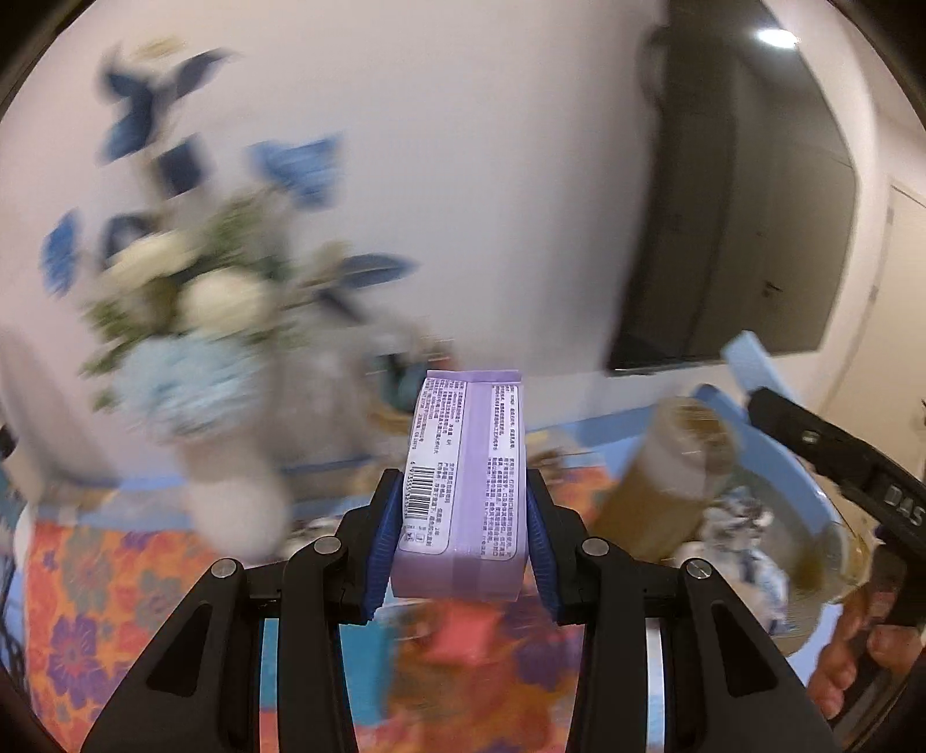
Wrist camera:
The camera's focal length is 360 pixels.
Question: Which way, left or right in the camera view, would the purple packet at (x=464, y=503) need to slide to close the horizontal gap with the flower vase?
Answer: left

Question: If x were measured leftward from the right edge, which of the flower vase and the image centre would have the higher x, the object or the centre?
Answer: the object

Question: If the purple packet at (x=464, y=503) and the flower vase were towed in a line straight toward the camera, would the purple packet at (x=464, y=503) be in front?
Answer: yes

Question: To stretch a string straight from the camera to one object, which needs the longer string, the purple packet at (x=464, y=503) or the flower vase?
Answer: the flower vase

